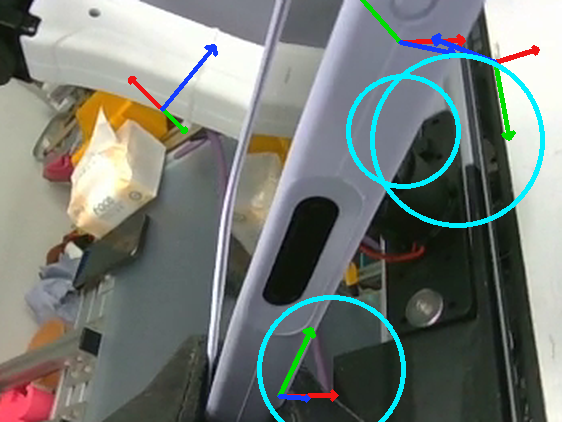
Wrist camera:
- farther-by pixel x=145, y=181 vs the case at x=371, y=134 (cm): 76.5
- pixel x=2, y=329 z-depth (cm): 235.8
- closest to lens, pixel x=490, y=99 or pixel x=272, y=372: pixel x=272, y=372
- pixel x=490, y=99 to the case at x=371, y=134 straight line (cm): 50.6
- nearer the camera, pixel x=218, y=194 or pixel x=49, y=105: pixel x=218, y=194
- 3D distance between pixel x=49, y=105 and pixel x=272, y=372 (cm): 307.6
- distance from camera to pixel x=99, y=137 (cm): 86.0
